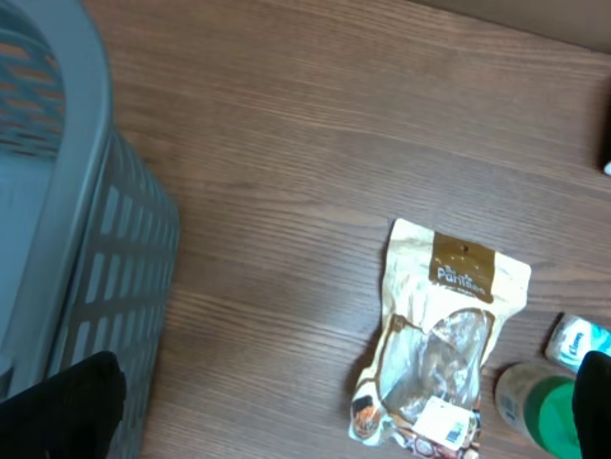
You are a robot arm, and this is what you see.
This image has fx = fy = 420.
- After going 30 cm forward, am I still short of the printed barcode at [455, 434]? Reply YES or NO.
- NO.
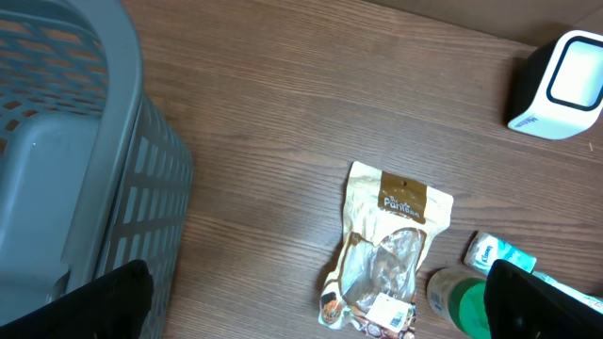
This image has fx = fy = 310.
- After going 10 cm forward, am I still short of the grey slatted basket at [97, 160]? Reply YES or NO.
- NO.
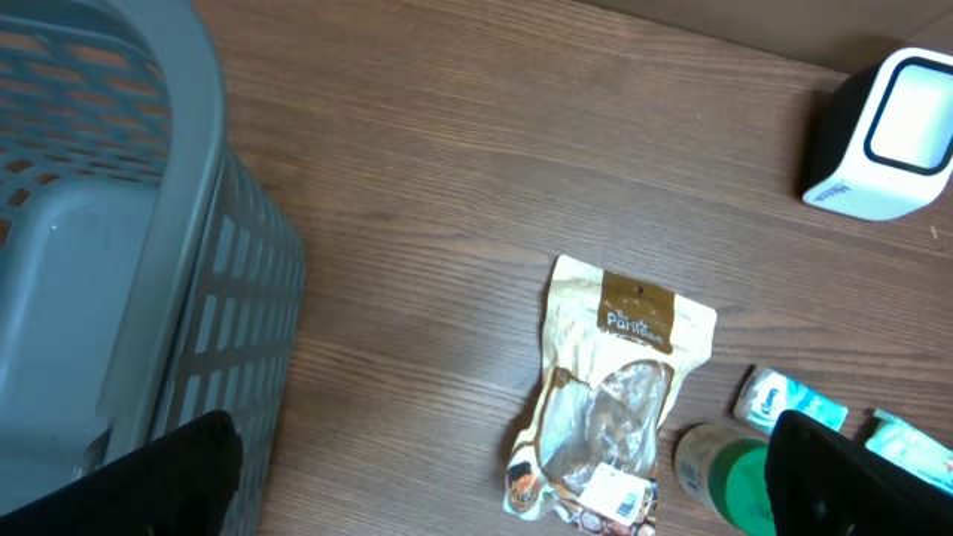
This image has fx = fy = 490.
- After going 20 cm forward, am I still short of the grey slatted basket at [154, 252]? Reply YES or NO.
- NO.
